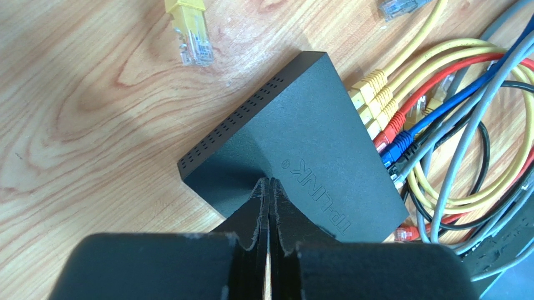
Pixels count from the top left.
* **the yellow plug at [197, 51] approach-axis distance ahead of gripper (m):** 0.017
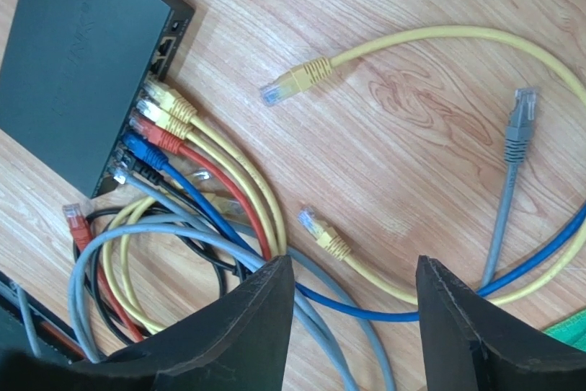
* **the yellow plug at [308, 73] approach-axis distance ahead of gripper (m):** 0.147
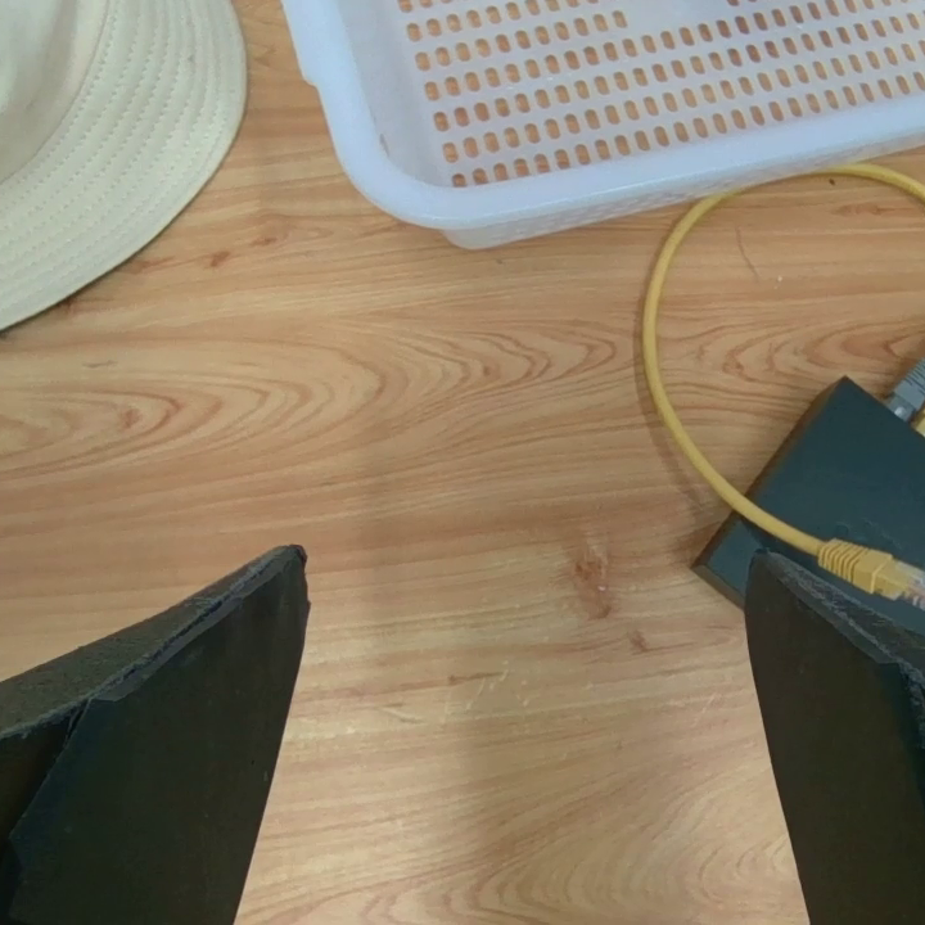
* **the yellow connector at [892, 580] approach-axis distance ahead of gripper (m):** 0.093
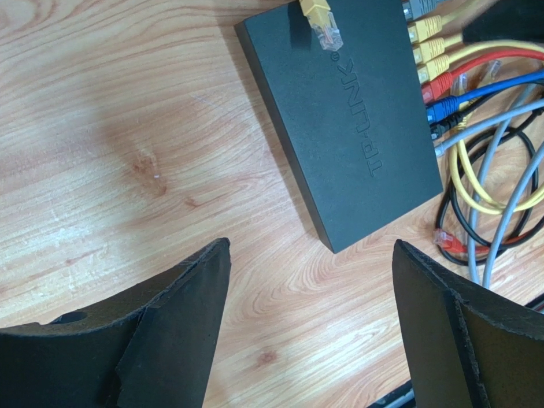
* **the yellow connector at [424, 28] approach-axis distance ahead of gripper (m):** 0.172
